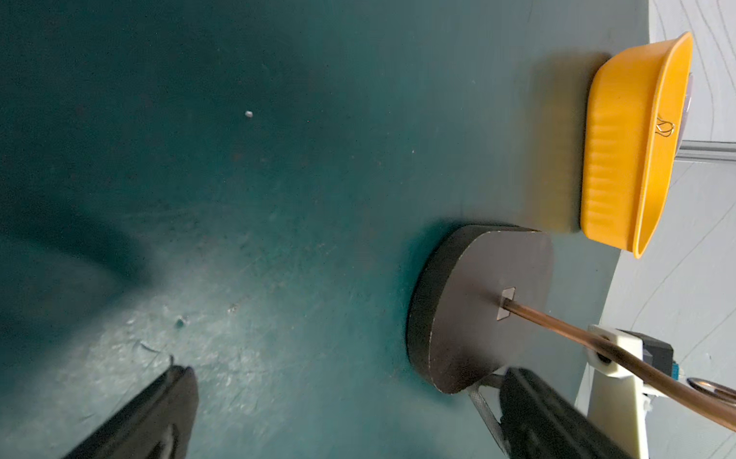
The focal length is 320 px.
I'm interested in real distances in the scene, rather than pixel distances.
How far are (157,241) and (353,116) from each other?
0.098 metres

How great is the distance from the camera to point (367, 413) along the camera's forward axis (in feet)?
0.718

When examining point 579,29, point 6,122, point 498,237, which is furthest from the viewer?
point 579,29

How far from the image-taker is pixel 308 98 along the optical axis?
5.36 inches

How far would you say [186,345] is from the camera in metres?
0.126

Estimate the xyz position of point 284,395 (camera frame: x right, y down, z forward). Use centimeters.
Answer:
(-4.3, 7.7, 16.7)

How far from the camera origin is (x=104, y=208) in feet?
0.319

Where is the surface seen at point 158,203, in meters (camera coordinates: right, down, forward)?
(-0.072, -0.009, 0.107)

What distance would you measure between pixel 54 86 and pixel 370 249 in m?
0.143

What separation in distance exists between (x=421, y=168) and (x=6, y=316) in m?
0.185

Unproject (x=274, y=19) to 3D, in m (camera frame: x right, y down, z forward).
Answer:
(-0.036, -0.077, 0.118)

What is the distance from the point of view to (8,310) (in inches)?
3.49

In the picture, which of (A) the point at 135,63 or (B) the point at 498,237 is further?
(B) the point at 498,237

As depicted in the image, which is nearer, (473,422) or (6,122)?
(6,122)

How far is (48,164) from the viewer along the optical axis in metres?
0.086

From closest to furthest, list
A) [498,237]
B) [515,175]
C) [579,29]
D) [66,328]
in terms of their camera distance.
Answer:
1. [66,328]
2. [498,237]
3. [515,175]
4. [579,29]

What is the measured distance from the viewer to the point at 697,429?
604 mm

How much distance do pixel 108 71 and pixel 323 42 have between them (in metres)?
0.080

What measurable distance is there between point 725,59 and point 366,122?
710 millimetres

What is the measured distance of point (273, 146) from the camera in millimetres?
131

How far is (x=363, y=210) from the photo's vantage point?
17.4 cm

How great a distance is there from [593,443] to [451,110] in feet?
0.578
